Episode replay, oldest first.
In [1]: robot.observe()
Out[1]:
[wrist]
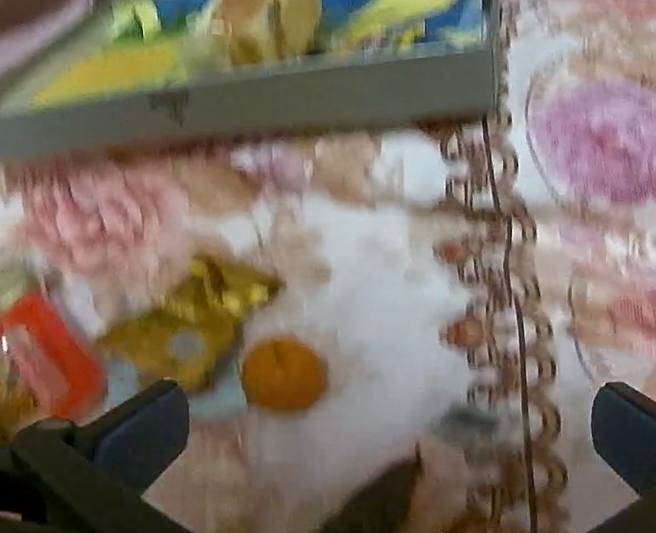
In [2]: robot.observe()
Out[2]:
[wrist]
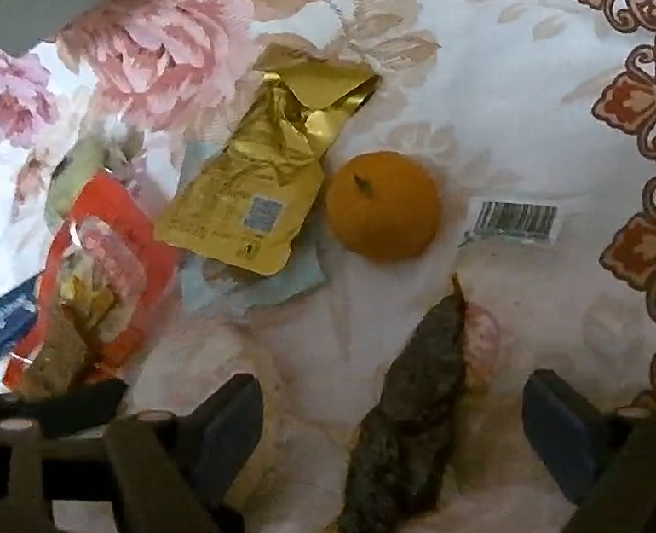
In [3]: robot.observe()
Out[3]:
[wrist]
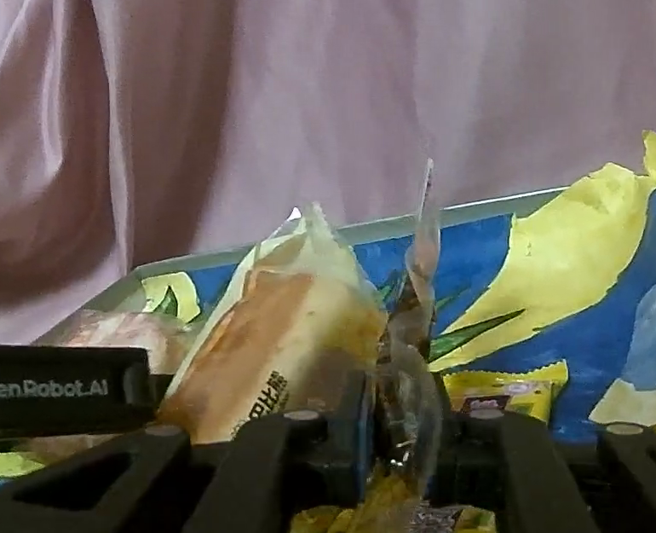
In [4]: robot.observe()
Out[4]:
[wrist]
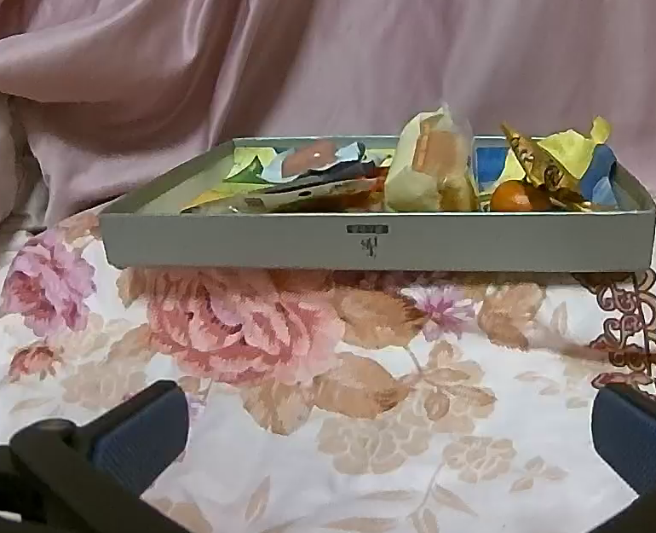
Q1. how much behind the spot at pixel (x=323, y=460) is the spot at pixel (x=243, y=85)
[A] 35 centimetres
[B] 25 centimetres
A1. A

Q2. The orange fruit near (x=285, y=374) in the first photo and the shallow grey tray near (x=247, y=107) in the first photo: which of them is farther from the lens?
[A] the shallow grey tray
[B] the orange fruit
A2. A

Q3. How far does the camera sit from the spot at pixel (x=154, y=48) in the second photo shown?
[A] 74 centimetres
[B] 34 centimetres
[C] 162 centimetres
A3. B

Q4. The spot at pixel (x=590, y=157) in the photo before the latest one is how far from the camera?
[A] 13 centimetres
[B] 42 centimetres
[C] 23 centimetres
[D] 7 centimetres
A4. B

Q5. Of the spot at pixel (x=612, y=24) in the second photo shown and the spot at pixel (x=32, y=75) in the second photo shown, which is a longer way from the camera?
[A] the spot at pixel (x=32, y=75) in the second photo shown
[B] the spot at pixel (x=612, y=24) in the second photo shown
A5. A

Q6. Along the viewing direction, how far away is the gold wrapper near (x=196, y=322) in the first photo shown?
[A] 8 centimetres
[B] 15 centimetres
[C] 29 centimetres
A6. C

